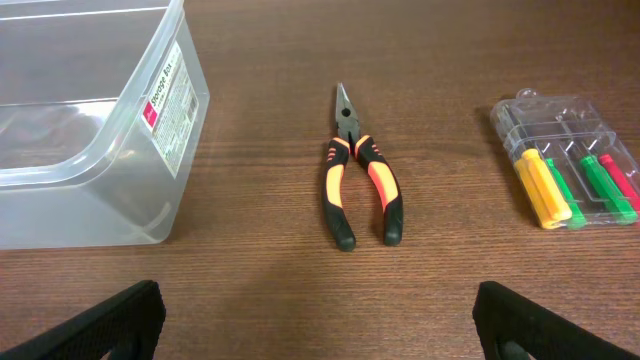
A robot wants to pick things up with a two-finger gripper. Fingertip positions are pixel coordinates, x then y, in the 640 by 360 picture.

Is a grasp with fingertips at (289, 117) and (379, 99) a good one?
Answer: No

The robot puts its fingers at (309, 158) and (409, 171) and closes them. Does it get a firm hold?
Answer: Yes

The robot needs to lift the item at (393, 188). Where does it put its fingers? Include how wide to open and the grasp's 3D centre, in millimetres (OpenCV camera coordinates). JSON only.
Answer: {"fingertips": [[313, 160], [388, 152]], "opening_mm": 60, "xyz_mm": [27, -18, 257]}

